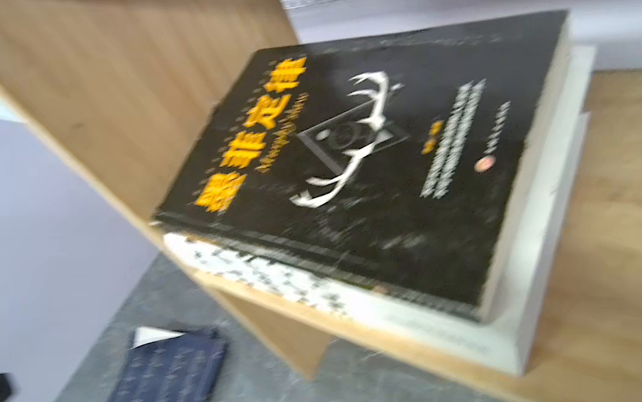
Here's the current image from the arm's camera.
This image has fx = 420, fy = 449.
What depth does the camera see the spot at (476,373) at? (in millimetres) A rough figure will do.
It's roughly 189 mm from the lens.
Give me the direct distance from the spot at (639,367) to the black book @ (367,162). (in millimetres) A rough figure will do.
About 140 mm, straight-line.
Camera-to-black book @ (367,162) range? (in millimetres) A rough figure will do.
Looks like 214 mm.
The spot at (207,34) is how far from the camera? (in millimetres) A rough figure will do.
It's 294 mm away.
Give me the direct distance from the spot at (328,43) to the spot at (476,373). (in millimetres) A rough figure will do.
Estimated: 209 mm.
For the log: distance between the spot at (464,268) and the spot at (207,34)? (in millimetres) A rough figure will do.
I'd say 230 mm.
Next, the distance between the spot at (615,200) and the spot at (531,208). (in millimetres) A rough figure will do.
The distance is about 69 mm.
